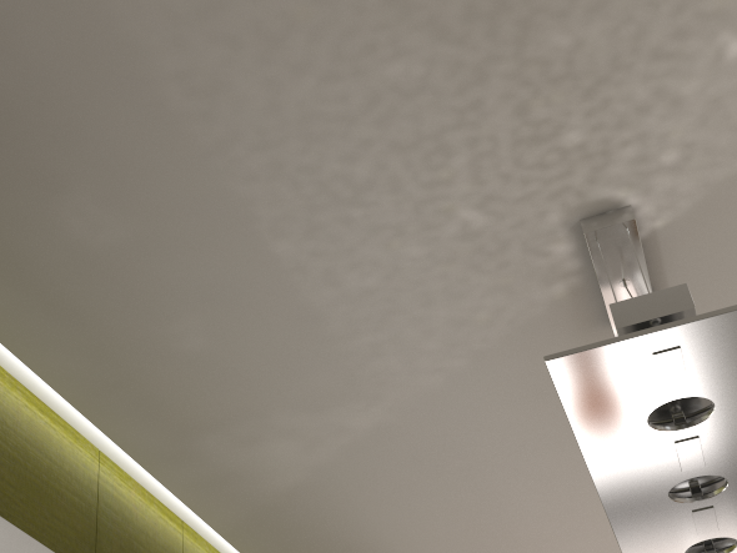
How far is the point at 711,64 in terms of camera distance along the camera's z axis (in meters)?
2.09

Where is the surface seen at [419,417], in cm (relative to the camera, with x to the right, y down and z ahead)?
(14, 38, 303)

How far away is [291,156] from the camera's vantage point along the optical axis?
215cm

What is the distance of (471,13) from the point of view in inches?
75.5

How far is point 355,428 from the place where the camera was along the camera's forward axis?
3.04m

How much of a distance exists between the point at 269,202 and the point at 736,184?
0.99m

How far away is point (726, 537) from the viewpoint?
7.03ft

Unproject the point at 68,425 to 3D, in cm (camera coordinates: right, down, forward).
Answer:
(-80, 39, 292)

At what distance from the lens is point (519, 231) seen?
243 cm

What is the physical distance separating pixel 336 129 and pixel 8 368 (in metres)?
1.13

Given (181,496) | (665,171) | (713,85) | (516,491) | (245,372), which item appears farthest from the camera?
(516,491)

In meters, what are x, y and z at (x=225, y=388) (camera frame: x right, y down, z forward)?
(-0.36, 0.28, 2.80)

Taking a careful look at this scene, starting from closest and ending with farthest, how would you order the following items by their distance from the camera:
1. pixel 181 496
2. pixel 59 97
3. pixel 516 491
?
pixel 59 97 → pixel 181 496 → pixel 516 491

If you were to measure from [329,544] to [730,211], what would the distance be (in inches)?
71.2

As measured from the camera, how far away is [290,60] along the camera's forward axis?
1.95 meters

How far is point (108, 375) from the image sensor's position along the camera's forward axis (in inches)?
106

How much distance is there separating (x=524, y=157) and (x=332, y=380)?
875 millimetres

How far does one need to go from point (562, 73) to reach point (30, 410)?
5.14 ft

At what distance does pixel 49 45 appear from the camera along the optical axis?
1860 millimetres

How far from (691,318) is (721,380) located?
183mm

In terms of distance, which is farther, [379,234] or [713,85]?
[379,234]

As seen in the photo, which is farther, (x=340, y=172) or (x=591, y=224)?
(x=591, y=224)

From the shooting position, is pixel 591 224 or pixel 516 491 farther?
pixel 516 491
